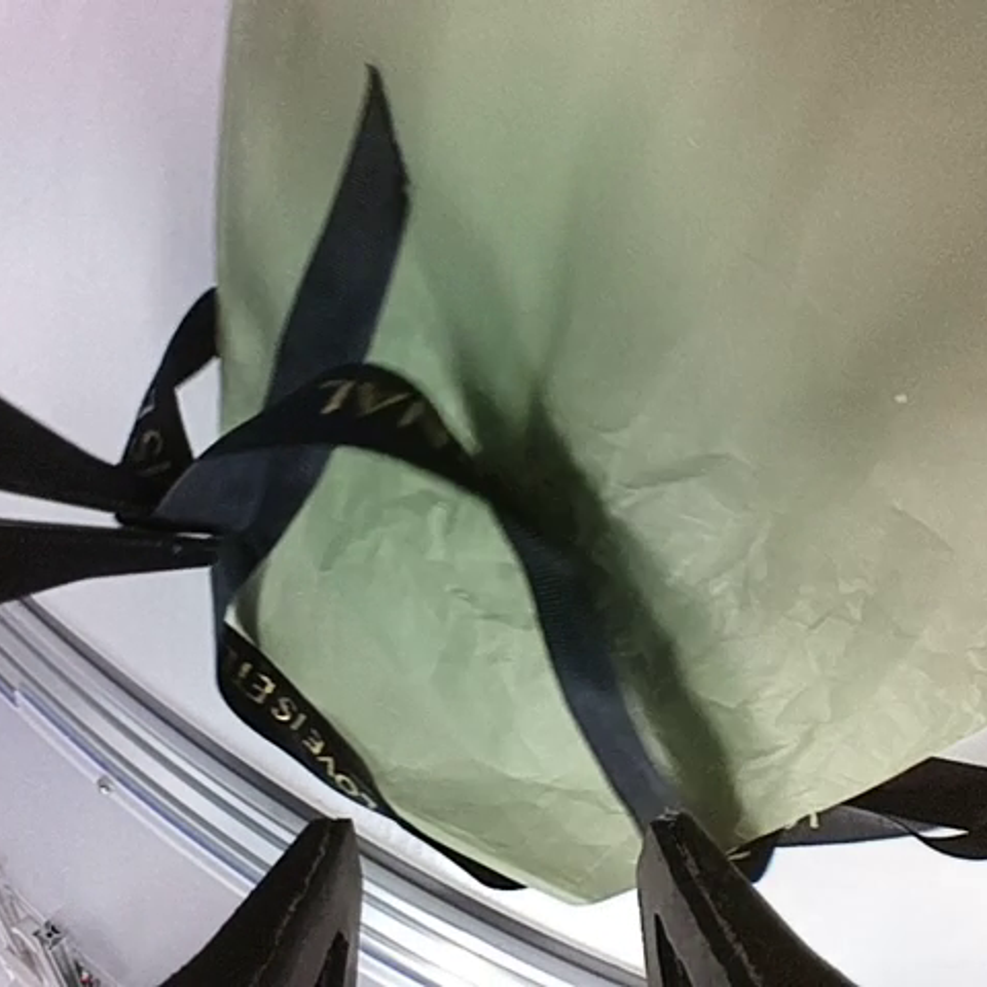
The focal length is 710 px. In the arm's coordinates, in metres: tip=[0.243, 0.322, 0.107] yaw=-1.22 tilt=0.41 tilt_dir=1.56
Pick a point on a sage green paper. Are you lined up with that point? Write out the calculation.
Sage green paper: at (788, 288)
Going straight down, the gripper lands at: (606, 668)
Error right in the picture ≈ 0.028 m
Error up in the picture ≈ 0.077 m
Picture right, in the arm's axes = (cos(yaw), sin(yaw)) = (cos(-1.22), sin(-1.22)) = (0.344, -0.939)
Picture up, in the arm's axes = (-sin(yaw), cos(yaw)) = (0.939, 0.344)
Move = error right × picture right + error up × picture up = 0.028 × (0.344, -0.939) + 0.077 × (0.939, 0.344) = (0.082, 0.000) m
Goal = tip + move = (0.243, 0.322) + (0.082, 0.000) = (0.325, 0.322) m
Length of the move = √(0.082² + 0.000²) = 0.082 m
Lined up (within 0.02 m)? 0.082 ≥ 0.02, so no
